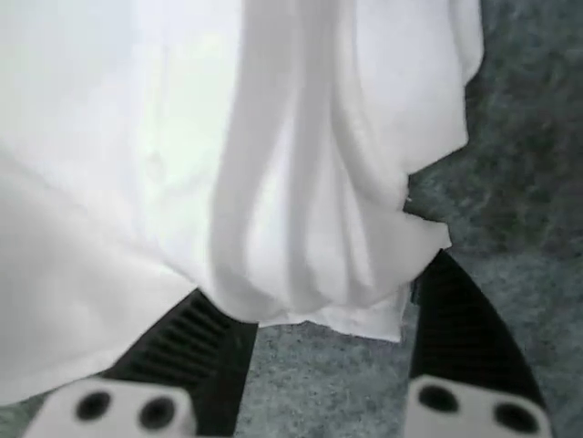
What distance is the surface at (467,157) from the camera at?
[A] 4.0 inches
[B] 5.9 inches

[A] 4.0 inches

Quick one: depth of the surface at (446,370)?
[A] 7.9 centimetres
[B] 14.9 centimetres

[A] 7.9 centimetres

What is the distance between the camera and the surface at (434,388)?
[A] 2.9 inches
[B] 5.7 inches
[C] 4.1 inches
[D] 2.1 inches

[A] 2.9 inches

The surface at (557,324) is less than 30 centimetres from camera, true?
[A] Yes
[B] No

[A] Yes

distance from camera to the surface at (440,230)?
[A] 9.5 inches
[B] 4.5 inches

[B] 4.5 inches

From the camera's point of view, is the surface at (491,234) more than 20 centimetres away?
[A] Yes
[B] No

[B] No

